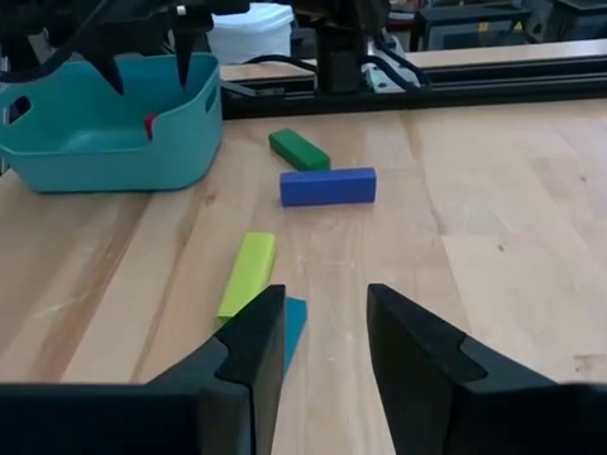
[request] Measured from the camera, is the spot at pixel [579, 111] farther than the spot at pixel [605, 239]? (yes/no)
[reply] Yes
[request] How far back from the lens is the spot at pixel [314, 135]? Give it in mm.
[reply] About 431 mm
[request] Which object, the spot at pixel [210, 134] or the spot at pixel [6, 28], has more distance to the camera?
[reply] The spot at pixel [210, 134]
[request] For my depth test, please say which of the spot at pixel [205, 71] and the spot at pixel [577, 201] is the farther object.
[reply] The spot at pixel [205, 71]
